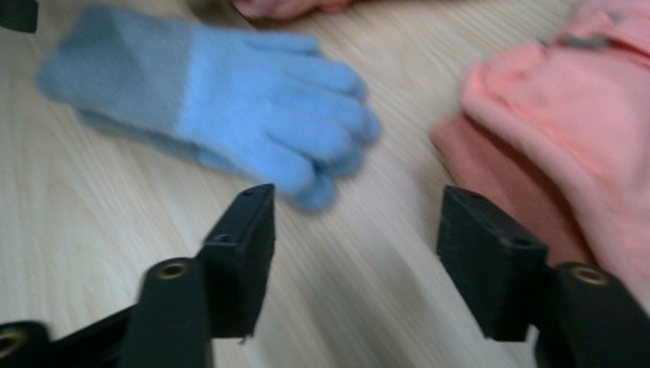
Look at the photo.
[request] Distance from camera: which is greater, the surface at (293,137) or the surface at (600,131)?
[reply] The surface at (293,137)
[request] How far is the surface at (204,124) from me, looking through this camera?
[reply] About 0.13 m
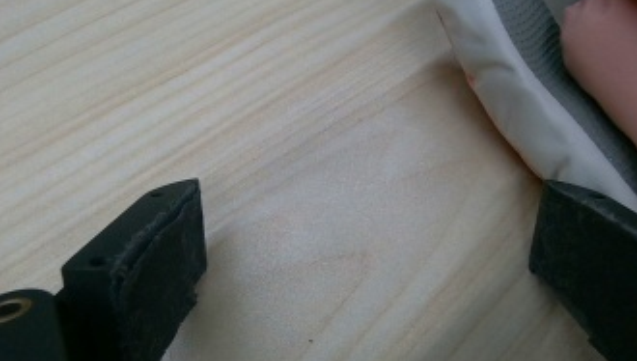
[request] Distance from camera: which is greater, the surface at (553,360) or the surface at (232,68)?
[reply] The surface at (232,68)
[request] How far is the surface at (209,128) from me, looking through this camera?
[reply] About 0.12 m
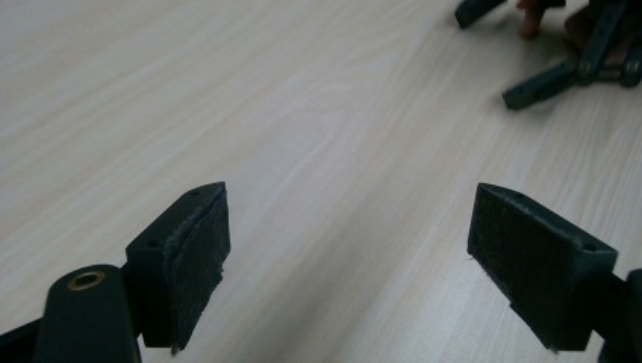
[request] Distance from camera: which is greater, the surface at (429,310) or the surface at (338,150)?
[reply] The surface at (338,150)
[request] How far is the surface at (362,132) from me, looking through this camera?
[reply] About 0.22 m
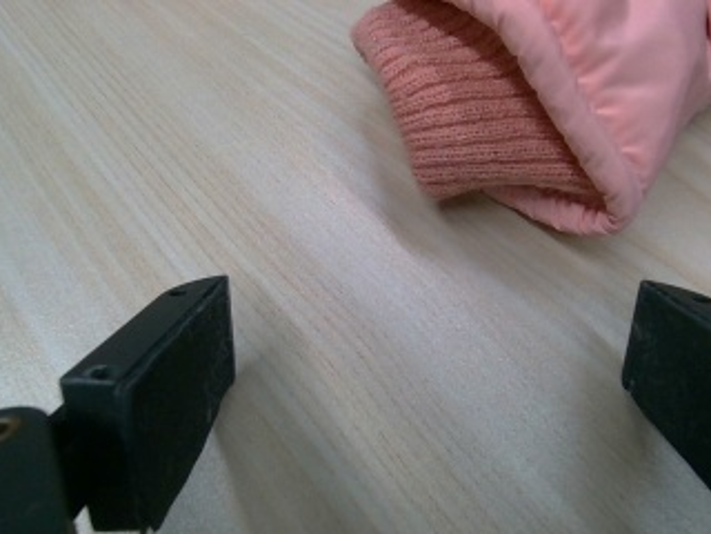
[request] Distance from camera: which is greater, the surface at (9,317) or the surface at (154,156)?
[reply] The surface at (154,156)
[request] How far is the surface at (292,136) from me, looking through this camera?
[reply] About 0.14 m
